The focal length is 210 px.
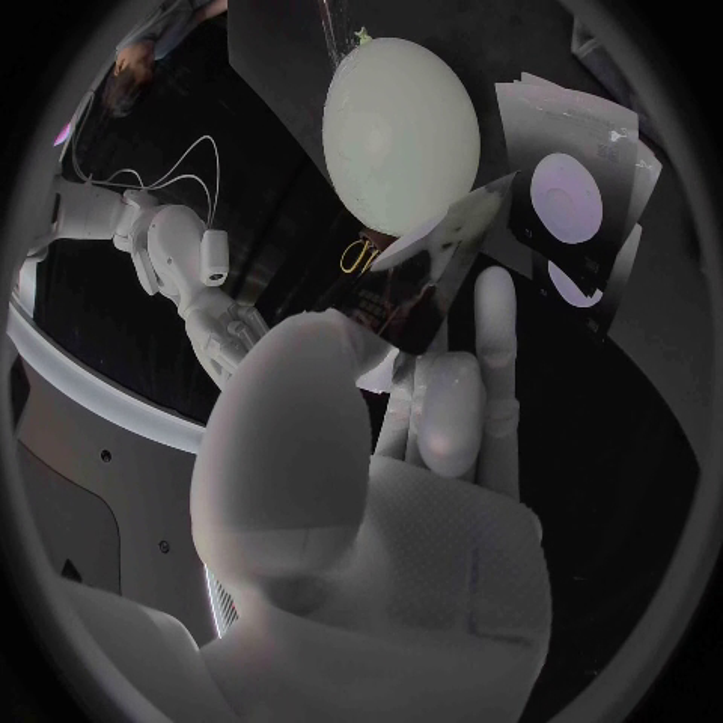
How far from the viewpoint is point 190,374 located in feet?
3.431

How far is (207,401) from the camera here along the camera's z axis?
1.182 meters

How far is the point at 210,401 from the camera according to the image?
119.0 centimetres

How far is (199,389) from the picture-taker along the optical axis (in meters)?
1.118

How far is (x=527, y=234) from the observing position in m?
0.193

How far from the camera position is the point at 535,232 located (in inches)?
7.13

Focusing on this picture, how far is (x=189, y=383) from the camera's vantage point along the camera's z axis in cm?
106.1

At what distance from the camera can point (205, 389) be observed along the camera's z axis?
113.9cm
